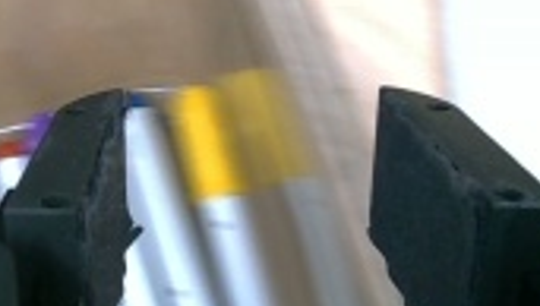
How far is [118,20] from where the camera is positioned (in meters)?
0.25

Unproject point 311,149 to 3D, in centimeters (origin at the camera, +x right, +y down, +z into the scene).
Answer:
(0.8, -0.1, 13.8)

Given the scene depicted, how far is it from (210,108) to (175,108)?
15 millimetres

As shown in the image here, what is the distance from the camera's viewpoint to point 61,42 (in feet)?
0.84

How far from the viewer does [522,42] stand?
0.28 metres

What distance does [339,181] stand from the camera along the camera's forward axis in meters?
0.14

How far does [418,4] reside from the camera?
0.953ft

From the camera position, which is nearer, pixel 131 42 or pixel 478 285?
pixel 478 285

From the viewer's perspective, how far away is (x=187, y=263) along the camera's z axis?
9.26 inches

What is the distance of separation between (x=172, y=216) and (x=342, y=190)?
0.12m

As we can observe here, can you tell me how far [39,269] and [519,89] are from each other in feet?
0.76

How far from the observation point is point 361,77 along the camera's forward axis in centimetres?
28.0

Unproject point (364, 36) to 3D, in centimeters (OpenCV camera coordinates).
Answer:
(3.8, -4.9, 28.6)

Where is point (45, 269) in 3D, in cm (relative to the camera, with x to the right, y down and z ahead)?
(-2.3, 1.2, 7.1)

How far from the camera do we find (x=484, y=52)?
0.27 meters

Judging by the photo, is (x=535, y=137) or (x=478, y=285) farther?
(x=535, y=137)

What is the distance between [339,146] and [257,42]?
2.9 centimetres

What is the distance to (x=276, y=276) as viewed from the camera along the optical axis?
0.823 ft

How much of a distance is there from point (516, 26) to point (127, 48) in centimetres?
15.4

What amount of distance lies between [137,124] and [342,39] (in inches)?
3.66
